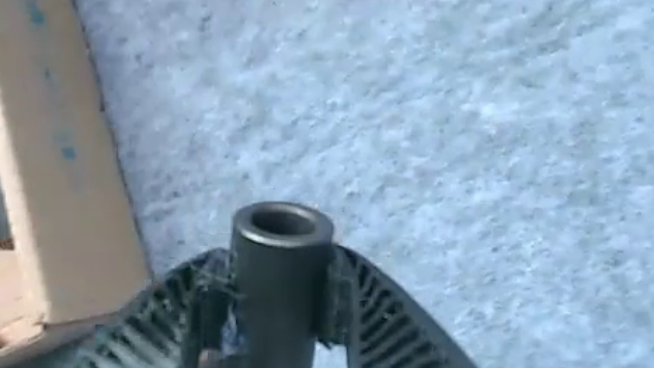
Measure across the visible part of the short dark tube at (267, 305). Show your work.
Physical size ≈ 1.4 cm
Opposite edges: (237, 302), (318, 310)
Size in pixels = sqrt((318 - 237)^2 + (310 - 302)^2) = 81 px
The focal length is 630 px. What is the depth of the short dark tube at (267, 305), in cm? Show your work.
Depth = focal length * physical size / size in pixels = 630 * 1.4 / 81 = 10.9 cm
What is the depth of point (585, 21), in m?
0.172
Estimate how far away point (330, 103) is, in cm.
18.8
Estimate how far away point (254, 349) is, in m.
0.111
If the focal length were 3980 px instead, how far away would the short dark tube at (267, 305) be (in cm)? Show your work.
Depth = focal length * physical size / size in pixels = 3980 * 1.4 / 81 = 68.8 cm
